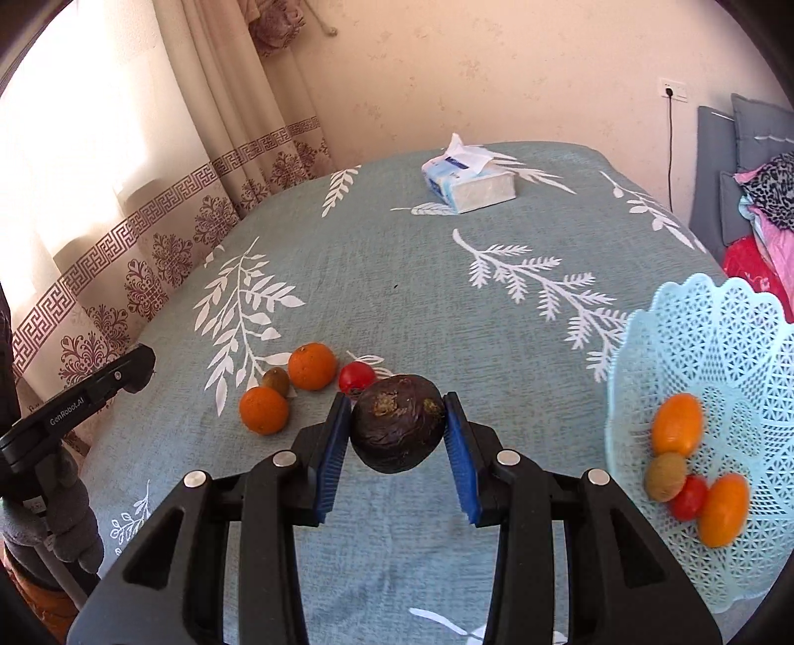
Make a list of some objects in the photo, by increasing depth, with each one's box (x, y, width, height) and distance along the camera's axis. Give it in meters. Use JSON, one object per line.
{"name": "orange fruit", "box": [239, 386, 50, 49], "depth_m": 0.205}
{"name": "red cherry tomato", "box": [338, 361, 39, 36], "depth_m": 0.214}
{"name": "orange fruit", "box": [287, 342, 50, 48], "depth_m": 0.226}
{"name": "tissue pack", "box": [422, 134, 94, 79], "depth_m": 0.345}

